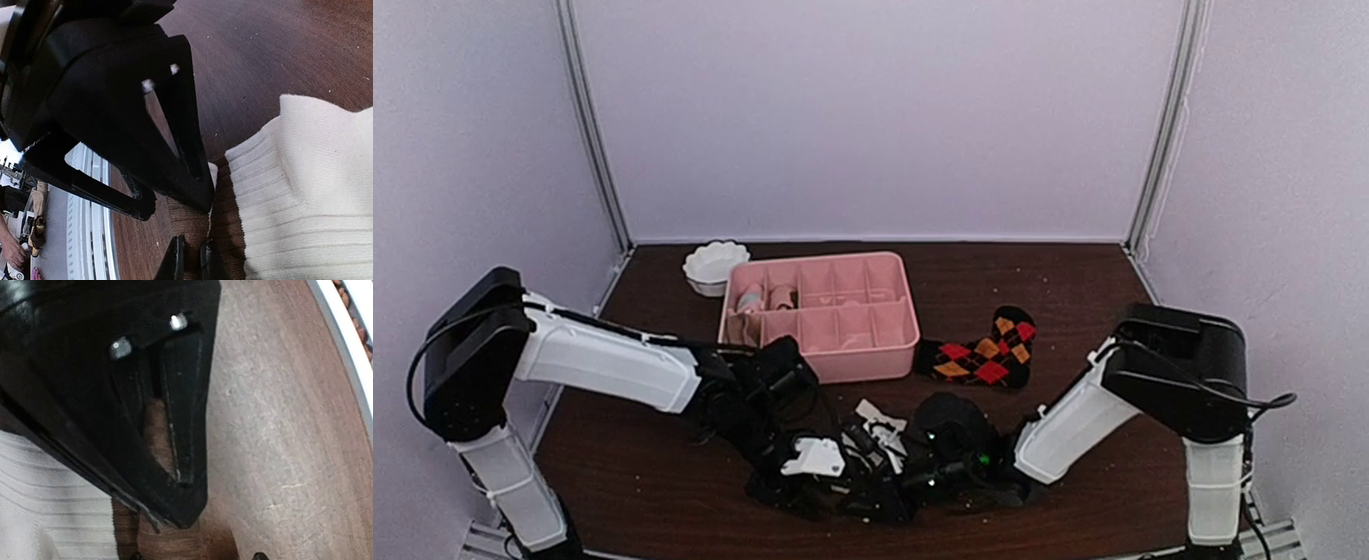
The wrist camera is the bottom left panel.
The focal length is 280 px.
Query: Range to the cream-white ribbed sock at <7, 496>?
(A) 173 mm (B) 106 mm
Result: (B) 106 mm
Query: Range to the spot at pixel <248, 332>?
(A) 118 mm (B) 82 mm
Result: (A) 118 mm
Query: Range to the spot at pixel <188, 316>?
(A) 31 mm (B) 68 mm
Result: (B) 68 mm
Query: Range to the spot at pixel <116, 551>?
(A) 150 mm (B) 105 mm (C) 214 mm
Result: (B) 105 mm
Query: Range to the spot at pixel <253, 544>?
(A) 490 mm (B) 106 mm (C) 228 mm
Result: (B) 106 mm
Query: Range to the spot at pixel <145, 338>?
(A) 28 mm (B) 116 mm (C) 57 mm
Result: (C) 57 mm
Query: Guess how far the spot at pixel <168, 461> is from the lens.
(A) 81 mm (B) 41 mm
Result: (A) 81 mm
